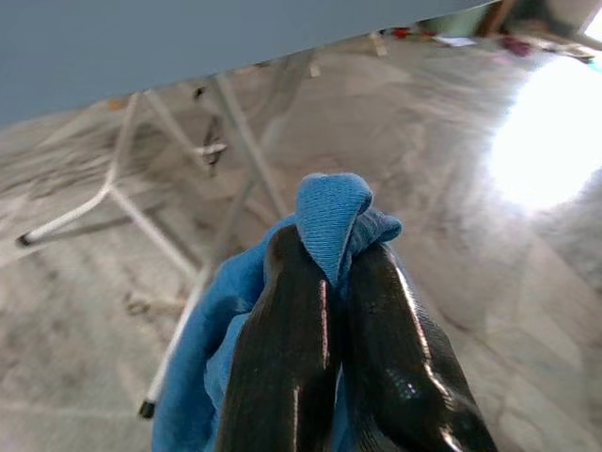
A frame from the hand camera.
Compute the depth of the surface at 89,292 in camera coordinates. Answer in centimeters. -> about 81.4 centimeters
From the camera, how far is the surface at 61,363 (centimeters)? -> about 71.5 centimeters
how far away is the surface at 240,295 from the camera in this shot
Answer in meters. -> about 0.108 meters
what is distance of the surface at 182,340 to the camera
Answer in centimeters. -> about 11.4 centimeters
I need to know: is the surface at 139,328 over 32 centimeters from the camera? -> yes
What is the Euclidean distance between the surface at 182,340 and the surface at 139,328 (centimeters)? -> about 75.6 centimeters
